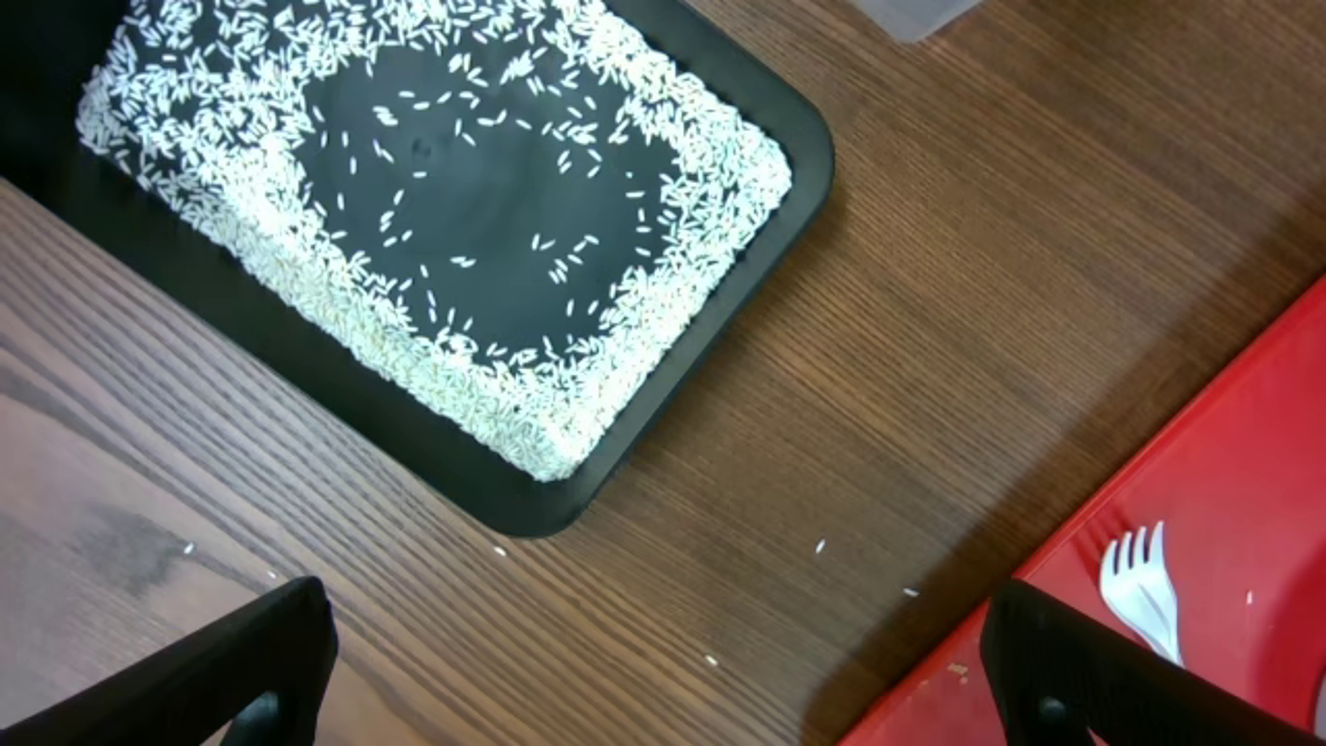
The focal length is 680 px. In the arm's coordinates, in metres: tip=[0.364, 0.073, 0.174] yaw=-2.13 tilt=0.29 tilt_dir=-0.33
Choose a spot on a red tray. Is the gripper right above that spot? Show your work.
Red tray: pixel (1227, 475)
Where the gripper would land: (692, 381)
Offset right in the image ≈ 0.214 m
Offset up in the image ≈ -0.033 m
Image right, in the arm's axes = (cos(yaw), sin(yaw)) = (cos(-2.13), sin(-2.13)) = (-0.531, -0.848)
Image up, in the arm's axes = (-sin(yaw), cos(yaw)) = (0.848, -0.531)
Move = offset right × image right + offset up × image up = 0.214 × (-0.531, -0.848) + (-0.033) × (0.848, -0.531) = (-0.142, -0.164) m
New position = tip + move = (0.364, 0.073) + (-0.142, -0.164) = (0.222, -0.091) m
Length of the move = √((-0.142)² + (-0.164)²) = 0.217 m
Lined up (within 0.02 m)? 0.217 ≥ 0.02, so no
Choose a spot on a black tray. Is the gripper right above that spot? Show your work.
Black tray: pixel (71, 179)
Where the gripper would land: (692, 381)
Offset right in the image ≈ -0.247 m
Offset up in the image ≈ 0.079 m
Image right, in the arm's axes = (cos(yaw), sin(yaw)) = (cos(-2.13), sin(-2.13)) = (-0.531, -0.848)
Image up, in the arm's axes = (-sin(yaw), cos(yaw)) = (0.848, -0.531)
Move = offset right × image right + offset up × image up = -0.247 × (-0.531, -0.848) + 0.079 × (0.848, -0.531) = (0.198, 0.168) m
New position = tip + move = (0.364, 0.073) + (0.198, 0.168) = (0.562, 0.241) m
Length of the move = √(0.198² + 0.168²) = 0.260 m
Lined up (within 0.02 m)? 0.260 ≥ 0.02, so no
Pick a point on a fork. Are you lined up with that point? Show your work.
Fork: pixel (1140, 597)
Where the gripper would land: (692, 381)
Offset right in the image ≈ 0.187 m
Offset up in the image ≈ -0.085 m
Image right, in the arm's axes = (cos(yaw), sin(yaw)) = (cos(-2.13), sin(-2.13)) = (-0.531, -0.848)
Image up, in the arm's axes = (-sin(yaw), cos(yaw)) = (0.848, -0.531)
Move = offset right × image right + offset up × image up = 0.187 × (-0.531, -0.848) + (-0.085) × (0.848, -0.531) = (-0.171, -0.113) m
New position = tip + move = (0.364, 0.073) + (-0.171, -0.113) = (0.193, -0.040) m
Length of the move = √((-0.171)² + (-0.113)²) = 0.205 m
Lined up (within 0.02 m)? 0.205 ≥ 0.02, so no
